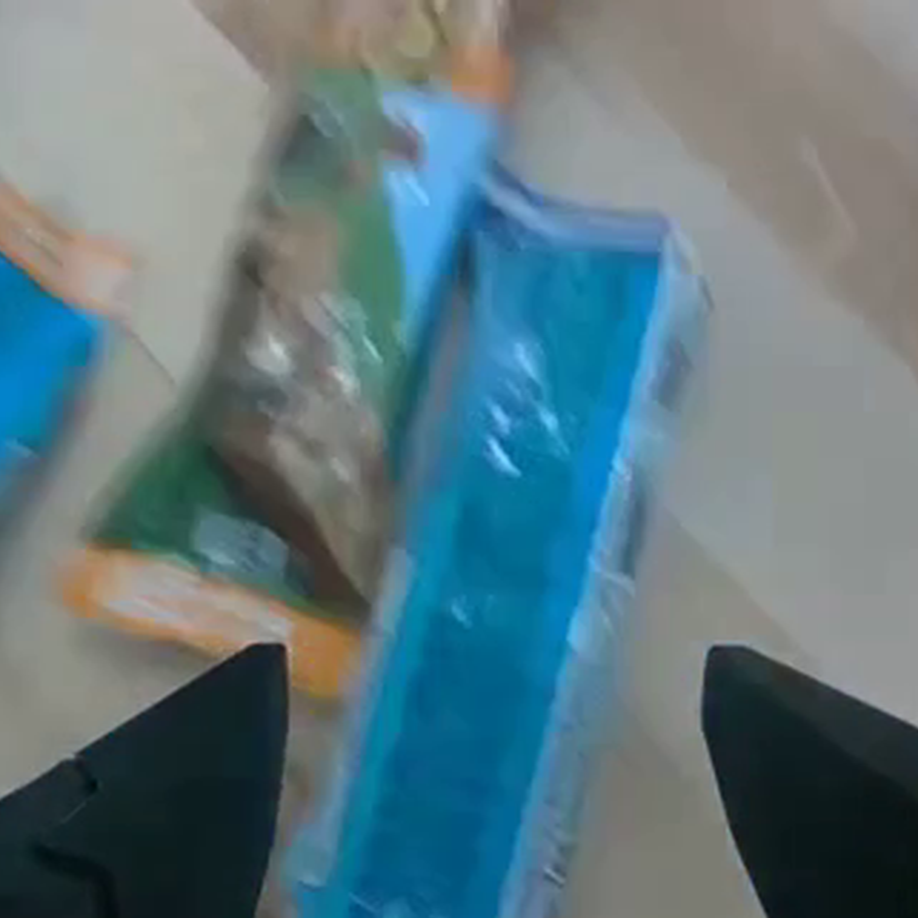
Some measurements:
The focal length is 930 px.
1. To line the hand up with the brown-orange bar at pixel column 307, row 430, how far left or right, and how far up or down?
Left by 2.4 centimetres, up by 2.3 centimetres.
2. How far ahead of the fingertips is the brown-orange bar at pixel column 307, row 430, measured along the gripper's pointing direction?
Around 2.7 centimetres.
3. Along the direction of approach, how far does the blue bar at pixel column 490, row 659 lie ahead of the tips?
Around 1.4 centimetres.
